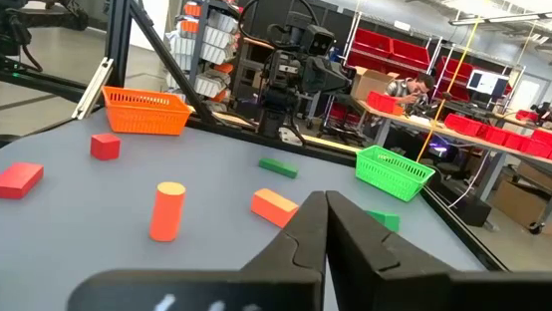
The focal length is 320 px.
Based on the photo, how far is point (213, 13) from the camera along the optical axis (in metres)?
2.605

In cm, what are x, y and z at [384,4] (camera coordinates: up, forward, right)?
(198.0, 409.4, 141.8)

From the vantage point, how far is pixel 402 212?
0.590 metres

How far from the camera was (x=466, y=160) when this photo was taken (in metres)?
3.611

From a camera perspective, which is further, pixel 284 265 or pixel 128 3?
pixel 128 3

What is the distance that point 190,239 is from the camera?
1.233 ft

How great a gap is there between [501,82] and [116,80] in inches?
158.78

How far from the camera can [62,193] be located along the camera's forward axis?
0.393 metres

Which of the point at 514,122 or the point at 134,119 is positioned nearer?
the point at 134,119

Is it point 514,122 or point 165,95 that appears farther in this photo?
point 514,122

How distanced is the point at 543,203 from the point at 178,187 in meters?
3.517

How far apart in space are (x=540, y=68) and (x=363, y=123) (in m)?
2.589

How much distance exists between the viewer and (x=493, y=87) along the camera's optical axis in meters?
3.485

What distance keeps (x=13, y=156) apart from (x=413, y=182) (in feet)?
2.078

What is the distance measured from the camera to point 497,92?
3486 mm

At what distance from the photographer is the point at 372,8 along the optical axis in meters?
4.119

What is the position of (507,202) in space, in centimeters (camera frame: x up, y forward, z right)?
(-47.7, 311.2, 232.7)

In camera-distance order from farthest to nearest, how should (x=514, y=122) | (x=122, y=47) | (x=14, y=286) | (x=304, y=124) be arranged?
(x=304, y=124) → (x=514, y=122) → (x=122, y=47) → (x=14, y=286)

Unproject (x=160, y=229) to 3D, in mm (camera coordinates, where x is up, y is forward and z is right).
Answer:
(-79, 352, -123)

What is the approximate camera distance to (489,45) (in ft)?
13.556

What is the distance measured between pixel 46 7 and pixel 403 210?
907 mm

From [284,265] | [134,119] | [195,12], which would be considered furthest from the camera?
[195,12]

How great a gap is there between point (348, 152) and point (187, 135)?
1.280ft
